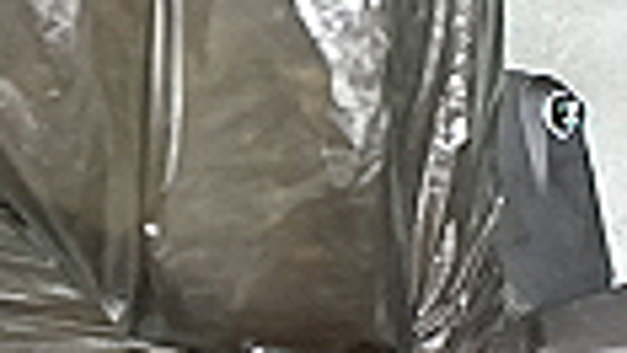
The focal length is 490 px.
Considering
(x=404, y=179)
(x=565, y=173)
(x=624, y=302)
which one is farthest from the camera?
(x=565, y=173)

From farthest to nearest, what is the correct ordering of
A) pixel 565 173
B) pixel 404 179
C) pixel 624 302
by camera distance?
pixel 565 173
pixel 624 302
pixel 404 179

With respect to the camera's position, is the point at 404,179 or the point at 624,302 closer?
the point at 404,179

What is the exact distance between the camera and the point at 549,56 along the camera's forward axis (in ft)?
3.474

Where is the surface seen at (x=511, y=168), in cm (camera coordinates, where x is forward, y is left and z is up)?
(55.5, -21.6, 1.0)

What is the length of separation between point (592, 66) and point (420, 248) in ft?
3.837

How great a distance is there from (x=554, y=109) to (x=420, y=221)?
1.716ft

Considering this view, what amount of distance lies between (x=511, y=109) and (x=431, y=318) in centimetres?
48.0

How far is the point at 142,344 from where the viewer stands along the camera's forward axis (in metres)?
0.149

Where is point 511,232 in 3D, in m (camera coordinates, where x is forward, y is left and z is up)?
(0.540, -0.209, -0.059)

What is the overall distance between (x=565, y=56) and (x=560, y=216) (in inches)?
25.27

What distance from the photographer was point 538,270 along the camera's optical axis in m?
0.550

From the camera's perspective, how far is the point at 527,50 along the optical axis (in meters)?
1.032

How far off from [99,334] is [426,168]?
113 millimetres

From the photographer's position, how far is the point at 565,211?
23.07 inches

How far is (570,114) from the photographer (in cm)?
59.2

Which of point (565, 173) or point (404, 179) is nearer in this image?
point (404, 179)

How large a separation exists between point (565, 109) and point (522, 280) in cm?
21.0

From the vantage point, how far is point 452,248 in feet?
0.490

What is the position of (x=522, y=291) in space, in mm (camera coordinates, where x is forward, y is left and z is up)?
(533, -215, -119)

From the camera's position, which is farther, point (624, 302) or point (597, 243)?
point (597, 243)

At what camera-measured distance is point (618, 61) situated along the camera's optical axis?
1.163 m

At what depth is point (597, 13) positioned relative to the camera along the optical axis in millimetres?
1132
